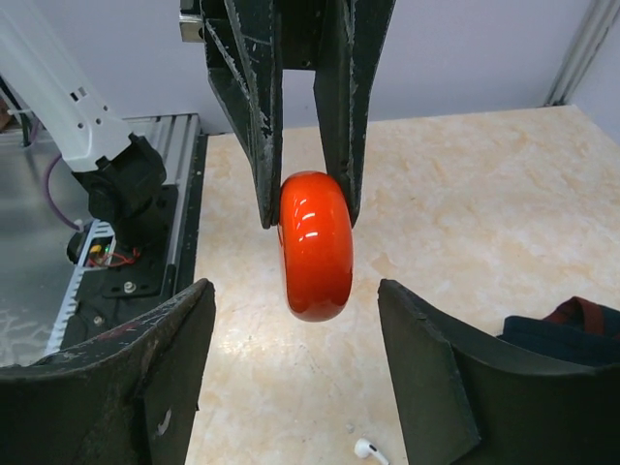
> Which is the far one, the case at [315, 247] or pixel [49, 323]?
It's pixel [49, 323].
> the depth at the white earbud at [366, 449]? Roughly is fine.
Roughly 342 millimeters from the viewpoint.
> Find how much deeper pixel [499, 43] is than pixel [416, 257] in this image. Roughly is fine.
193 millimeters behind.
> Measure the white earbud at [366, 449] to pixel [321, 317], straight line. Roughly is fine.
About 286 millimeters, straight-line.
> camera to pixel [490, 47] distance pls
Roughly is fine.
Somewhere near 693 millimeters.
